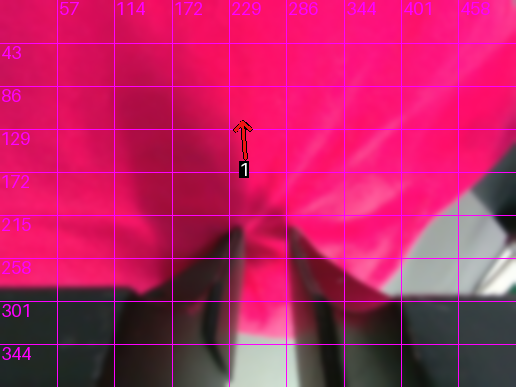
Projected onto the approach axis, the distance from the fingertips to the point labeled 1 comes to 1.2 centimeters.
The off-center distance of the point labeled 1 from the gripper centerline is 0.8 centimeters to the left.
